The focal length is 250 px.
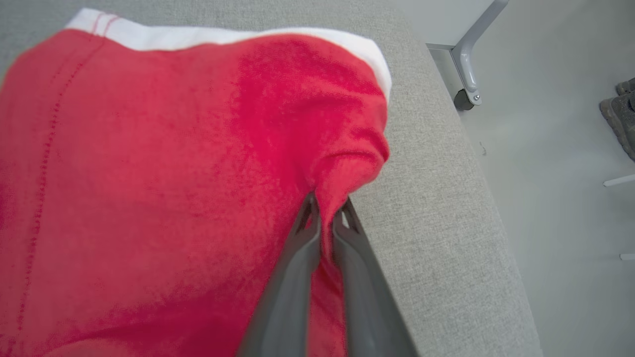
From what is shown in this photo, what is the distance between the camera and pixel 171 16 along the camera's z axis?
0.606 ft

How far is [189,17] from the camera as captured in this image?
7.40 inches
